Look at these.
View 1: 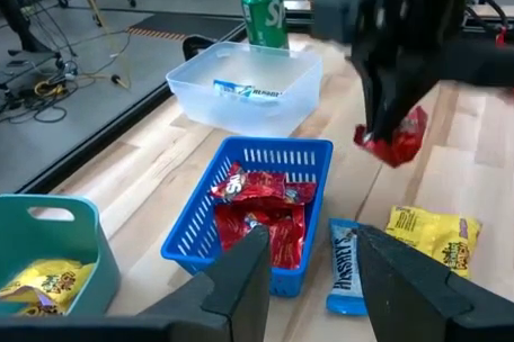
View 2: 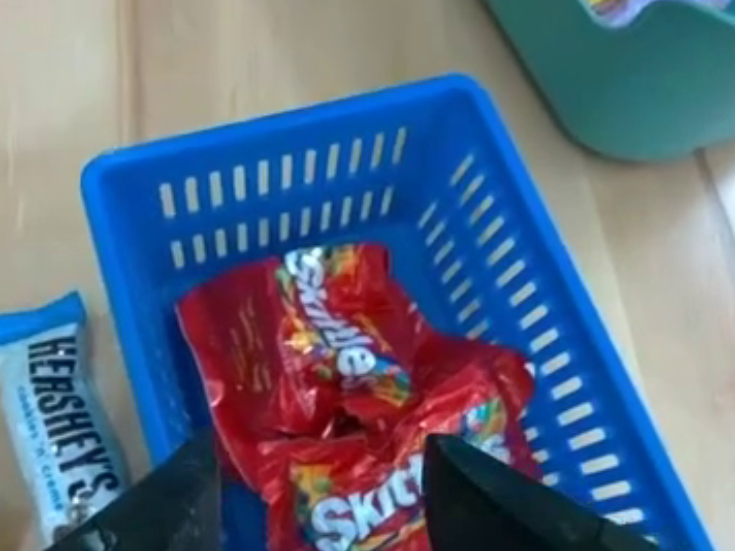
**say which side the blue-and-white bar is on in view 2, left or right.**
left

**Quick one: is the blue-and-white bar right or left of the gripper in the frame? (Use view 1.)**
right

